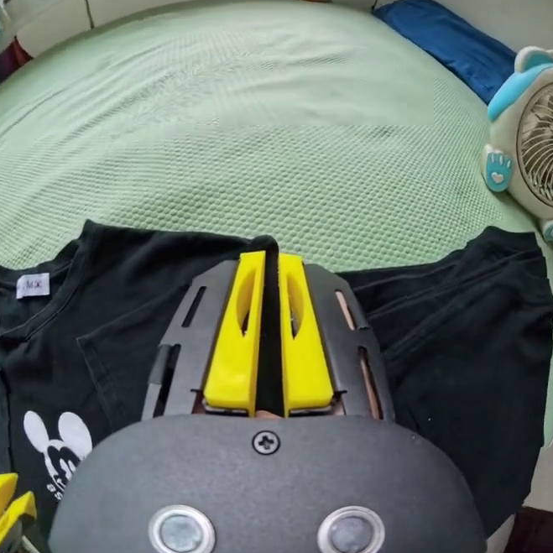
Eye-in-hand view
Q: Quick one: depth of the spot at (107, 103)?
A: ~264mm.
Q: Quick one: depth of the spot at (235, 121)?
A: ~244mm.
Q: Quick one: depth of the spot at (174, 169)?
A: ~215mm.
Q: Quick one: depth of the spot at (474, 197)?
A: ~245mm.
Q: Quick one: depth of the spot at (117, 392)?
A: ~158mm.
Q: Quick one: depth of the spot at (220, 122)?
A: ~242mm.
